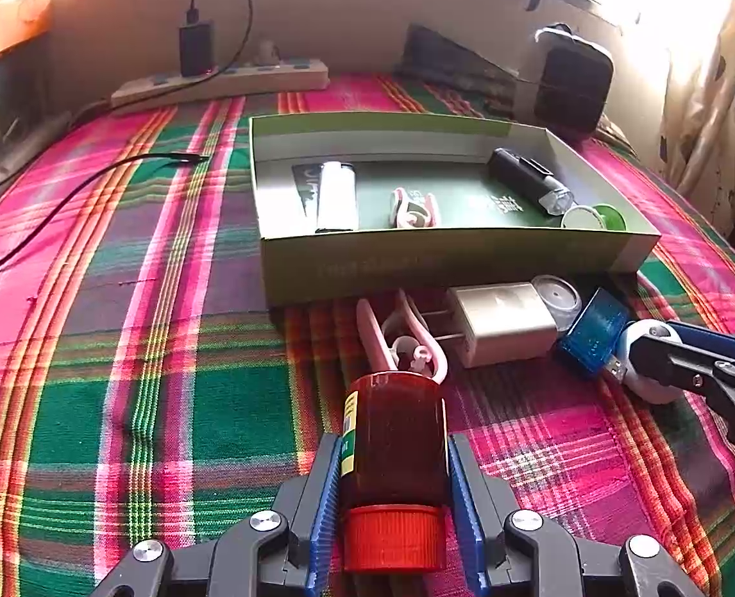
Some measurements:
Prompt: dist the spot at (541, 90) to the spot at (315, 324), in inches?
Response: 15.2 inches.

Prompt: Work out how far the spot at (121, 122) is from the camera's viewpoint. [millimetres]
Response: 335 millimetres.

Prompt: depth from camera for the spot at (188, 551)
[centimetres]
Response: 6.6 centimetres.

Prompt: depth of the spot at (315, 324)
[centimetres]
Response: 16.3 centimetres.

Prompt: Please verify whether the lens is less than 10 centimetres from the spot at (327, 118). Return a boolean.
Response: False

